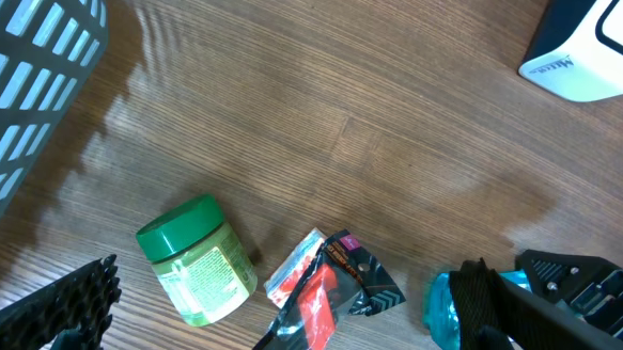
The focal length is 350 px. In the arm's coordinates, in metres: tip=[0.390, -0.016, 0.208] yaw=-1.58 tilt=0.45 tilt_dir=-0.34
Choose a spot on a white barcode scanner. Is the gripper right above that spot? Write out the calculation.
White barcode scanner: pixel (574, 62)
Going straight down, the gripper lands at: (244, 187)
Error right in the image ≈ 0.283 m
Error up in the image ≈ 0.115 m
Image right, in the arm's axes = (cos(yaw), sin(yaw)) = (cos(-1.58), sin(-1.58)) = (-0.009, -1.000)
Image up, in the arm's axes = (-sin(yaw), cos(yaw)) = (1.000, -0.009)
Move = error right · image right + error up · image up = 0.283 · (-0.009, -1.000) + 0.115 · (1.000, -0.009) = (0.112, -0.284) m
Target = tip + move = (0.390, -0.016) + (0.112, -0.284) = (0.502, -0.300) m
Length of the move = √(0.112² + (-0.284)²) = 0.305 m
Lined up (within 0.02 m)? 0.305 ≥ 0.02, so no
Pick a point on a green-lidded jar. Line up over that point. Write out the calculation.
Green-lidded jar: pixel (189, 242)
Going straight down, the gripper lands at: (244, 187)
Error right in the image ≈ -0.041 m
Error up in the image ≈ -0.031 m
Image right, in the arm's axes = (cos(yaw), sin(yaw)) = (cos(-1.58), sin(-1.58)) = (-0.009, -1.000)
Image up, in the arm's axes = (-sin(yaw), cos(yaw)) = (1.000, -0.009)
Move = error right · image right + error up · image up = -0.041 · (-0.009, -1.000) + (-0.031) · (1.000, -0.009) = (-0.031, 0.041) m
Target = tip + move = (0.390, -0.016) + (-0.031, 0.041) = (0.359, 0.025) m
Length of the move = √((-0.031)² + 0.041²) = 0.051 m
Lined up to begin with (within 0.02 m)? 0.051 ≥ 0.02, so no
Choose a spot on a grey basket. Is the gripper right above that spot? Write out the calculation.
Grey basket: pixel (25, 26)
Going straight down, the gripper lands at: (244, 187)
Error right in the image ≈ -0.106 m
Error up in the image ≈ 0.090 m
Image right, in the arm's axes = (cos(yaw), sin(yaw)) = (cos(-1.58), sin(-1.58)) = (-0.009, -1.000)
Image up, in the arm's axes = (-sin(yaw), cos(yaw)) = (1.000, -0.009)
Move = error right · image right + error up · image up = -0.106 · (-0.009, -1.000) + 0.090 · (1.000, -0.009) = (0.091, 0.105) m
Target = tip + move = (0.390, -0.016) + (0.091, 0.105) = (0.481, 0.089) m
Length of the move = √(0.091² + 0.105²) = 0.139 m
Lined up (within 0.02 m)? 0.139 ≥ 0.02, so no
